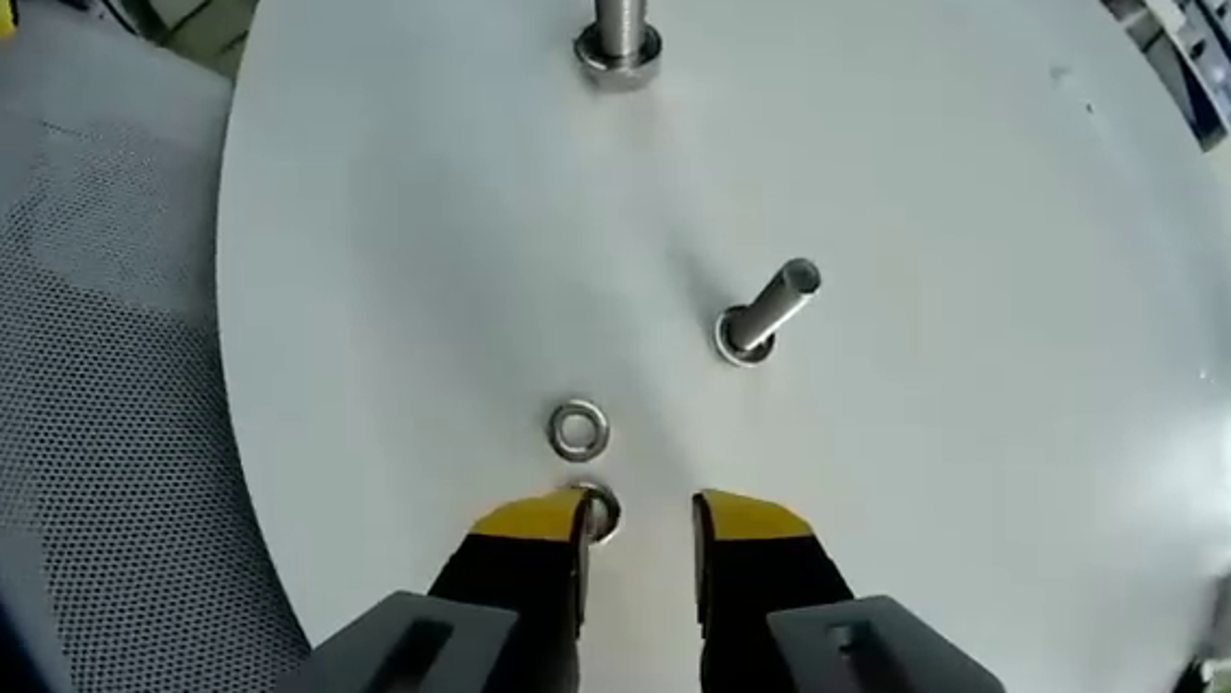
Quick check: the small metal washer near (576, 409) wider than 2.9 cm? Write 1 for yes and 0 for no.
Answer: 0
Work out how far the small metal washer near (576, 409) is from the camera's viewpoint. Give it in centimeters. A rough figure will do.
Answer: 14
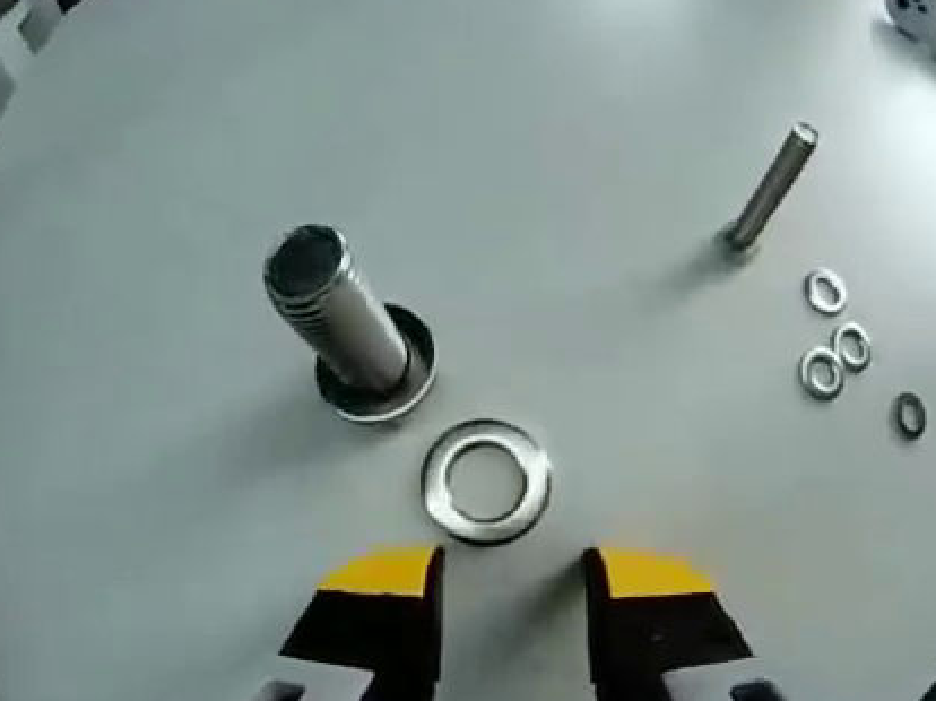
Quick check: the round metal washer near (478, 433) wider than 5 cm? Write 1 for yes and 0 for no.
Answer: 0
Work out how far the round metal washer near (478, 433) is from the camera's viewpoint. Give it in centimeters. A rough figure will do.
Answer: 14
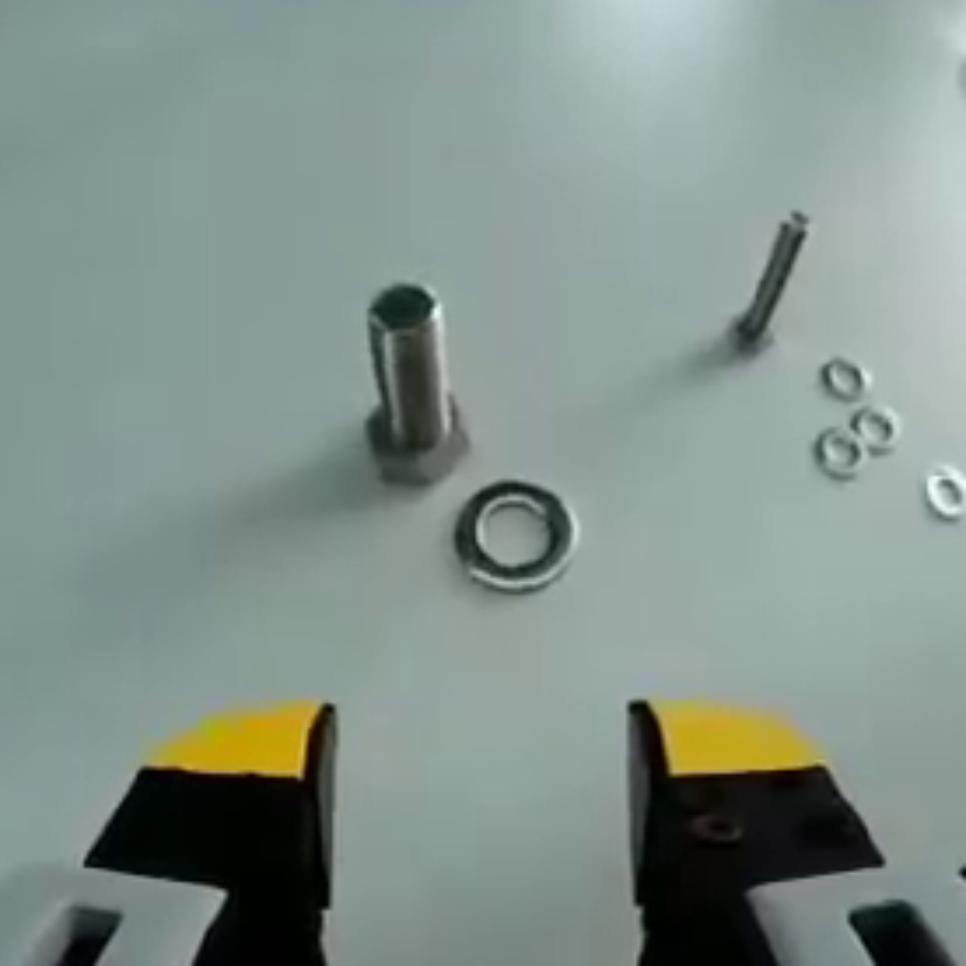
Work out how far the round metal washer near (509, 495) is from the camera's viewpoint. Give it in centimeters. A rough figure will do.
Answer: 23
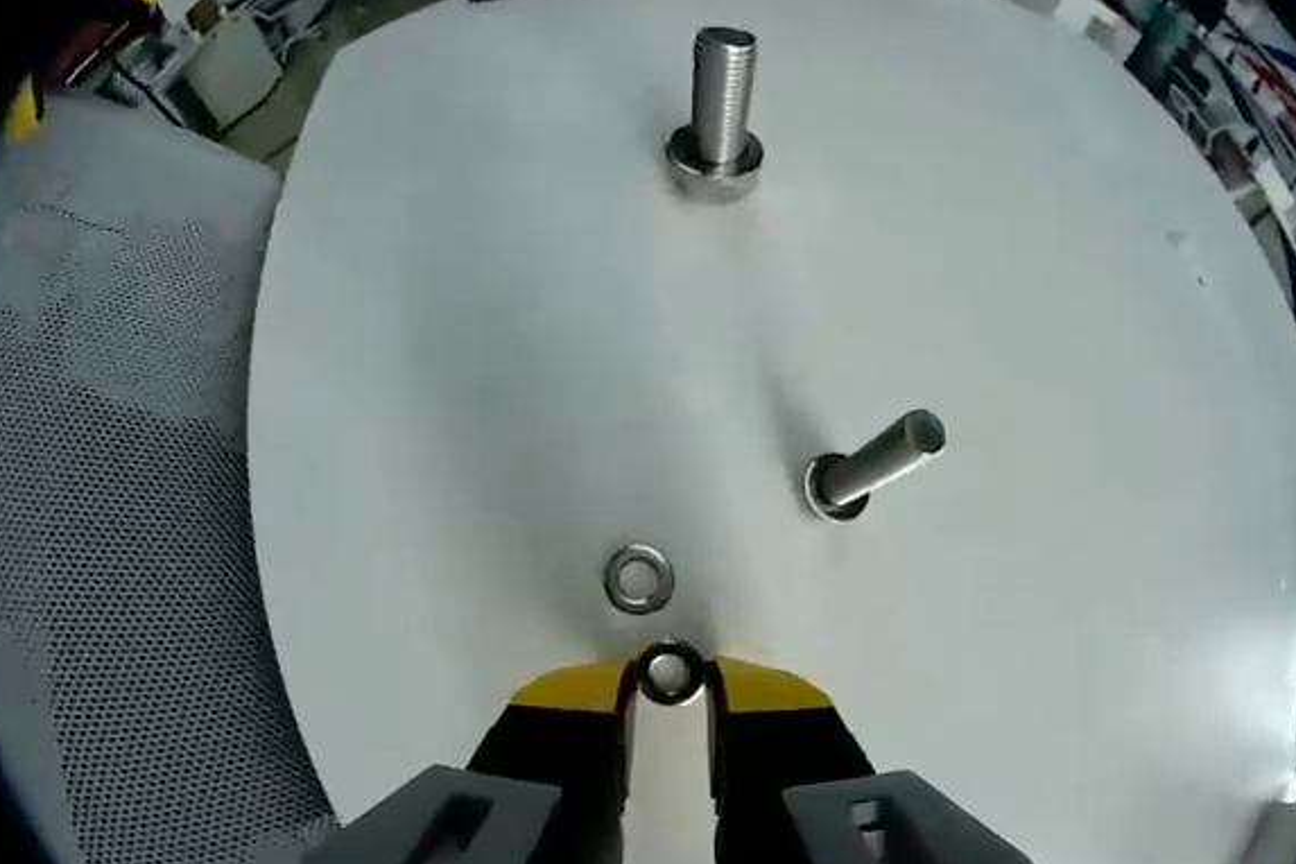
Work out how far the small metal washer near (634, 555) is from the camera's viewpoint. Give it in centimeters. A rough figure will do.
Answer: 13
